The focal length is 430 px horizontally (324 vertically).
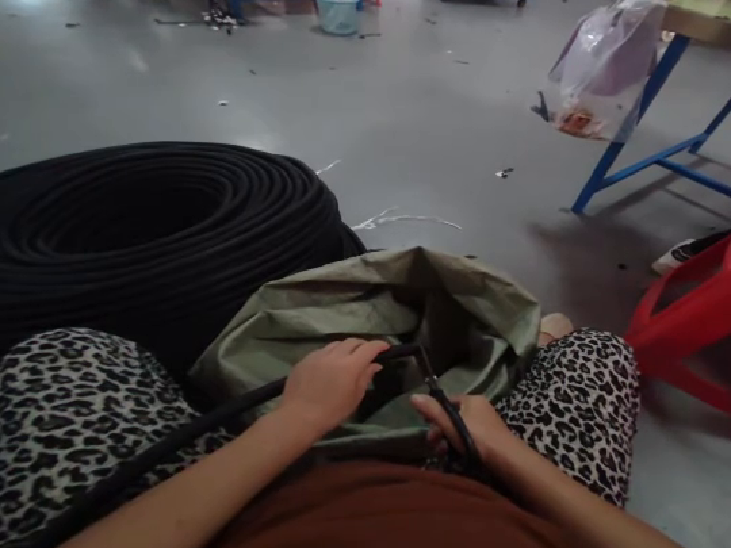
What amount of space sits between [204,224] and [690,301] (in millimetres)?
920

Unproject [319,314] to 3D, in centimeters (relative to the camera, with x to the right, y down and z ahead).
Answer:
(-7.0, 8.3, 77.8)

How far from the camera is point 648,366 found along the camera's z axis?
32.59 inches

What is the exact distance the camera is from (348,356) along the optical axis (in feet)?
1.534

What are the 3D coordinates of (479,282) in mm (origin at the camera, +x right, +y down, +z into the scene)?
(199, 20, 748)

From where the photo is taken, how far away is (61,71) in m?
2.069

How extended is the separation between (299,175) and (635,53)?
0.850 metres

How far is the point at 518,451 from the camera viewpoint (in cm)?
41.7

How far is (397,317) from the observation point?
2.819ft

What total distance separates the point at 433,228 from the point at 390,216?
14.2 centimetres

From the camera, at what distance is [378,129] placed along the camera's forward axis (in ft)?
5.435

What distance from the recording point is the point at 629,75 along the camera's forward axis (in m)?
0.810

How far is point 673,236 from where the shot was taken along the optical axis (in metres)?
1.210

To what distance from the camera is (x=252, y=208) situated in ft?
2.882

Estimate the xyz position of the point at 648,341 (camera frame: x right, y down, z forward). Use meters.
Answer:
(0.575, 0.189, 0.822)
